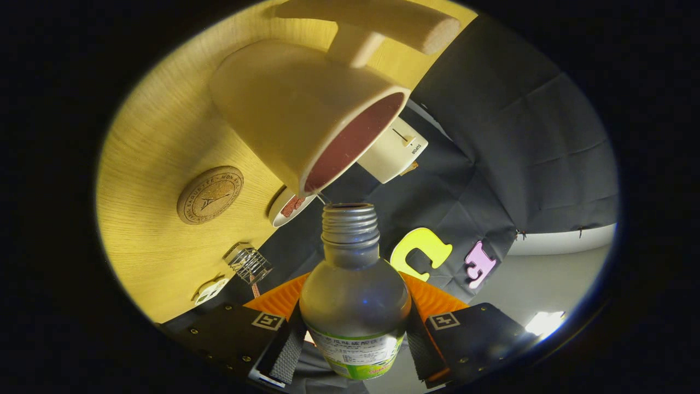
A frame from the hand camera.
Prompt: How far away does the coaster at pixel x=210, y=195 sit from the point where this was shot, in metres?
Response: About 0.137 m from the camera.

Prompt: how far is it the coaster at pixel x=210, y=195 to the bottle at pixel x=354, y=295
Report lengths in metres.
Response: Just about 0.169 m.

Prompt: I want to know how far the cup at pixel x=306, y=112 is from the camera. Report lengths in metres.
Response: I'd estimate 0.042 m.

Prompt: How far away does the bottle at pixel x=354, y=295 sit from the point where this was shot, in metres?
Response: Around 0.077 m.

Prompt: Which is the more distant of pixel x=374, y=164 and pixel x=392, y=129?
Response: That would be pixel x=374, y=164.

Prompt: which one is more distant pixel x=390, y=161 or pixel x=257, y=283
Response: Looks like pixel x=257, y=283.

